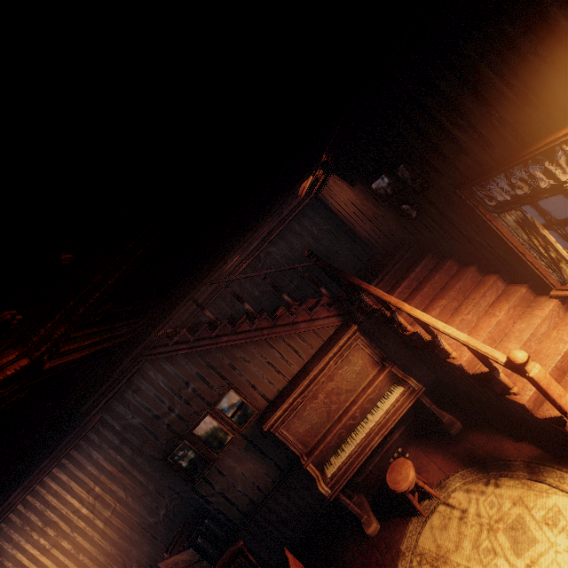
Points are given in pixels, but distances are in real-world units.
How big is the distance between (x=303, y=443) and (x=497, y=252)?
361cm

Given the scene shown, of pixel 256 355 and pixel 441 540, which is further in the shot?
pixel 256 355

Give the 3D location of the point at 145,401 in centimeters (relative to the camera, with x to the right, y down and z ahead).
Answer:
(-216, 184, 445)

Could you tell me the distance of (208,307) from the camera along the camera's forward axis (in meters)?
5.84

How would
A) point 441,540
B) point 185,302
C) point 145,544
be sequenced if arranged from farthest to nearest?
point 145,544 → point 185,302 → point 441,540

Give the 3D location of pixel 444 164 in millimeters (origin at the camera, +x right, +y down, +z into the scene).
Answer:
(1715, -1278, 3041)

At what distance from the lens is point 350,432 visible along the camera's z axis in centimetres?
403

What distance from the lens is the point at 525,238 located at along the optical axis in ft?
9.66

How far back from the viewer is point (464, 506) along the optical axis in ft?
10.1

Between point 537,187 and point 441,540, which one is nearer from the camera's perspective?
point 537,187

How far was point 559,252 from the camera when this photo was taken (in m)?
2.80

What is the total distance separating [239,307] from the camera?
5.91 meters

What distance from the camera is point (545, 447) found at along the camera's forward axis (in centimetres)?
292

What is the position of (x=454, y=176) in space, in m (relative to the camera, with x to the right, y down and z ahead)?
(1.84, -1.16, 3.06)

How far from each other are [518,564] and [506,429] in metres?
1.29

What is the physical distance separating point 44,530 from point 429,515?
6.91m

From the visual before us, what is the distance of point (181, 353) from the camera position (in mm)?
4469

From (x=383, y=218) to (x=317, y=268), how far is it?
1805 millimetres

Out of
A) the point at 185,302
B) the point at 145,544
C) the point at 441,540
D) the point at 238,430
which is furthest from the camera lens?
the point at 145,544

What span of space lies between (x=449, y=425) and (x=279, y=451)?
259 centimetres

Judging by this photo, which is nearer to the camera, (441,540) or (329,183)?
(441,540)

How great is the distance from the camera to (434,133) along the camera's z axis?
9.30 feet

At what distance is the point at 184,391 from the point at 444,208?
4573 millimetres
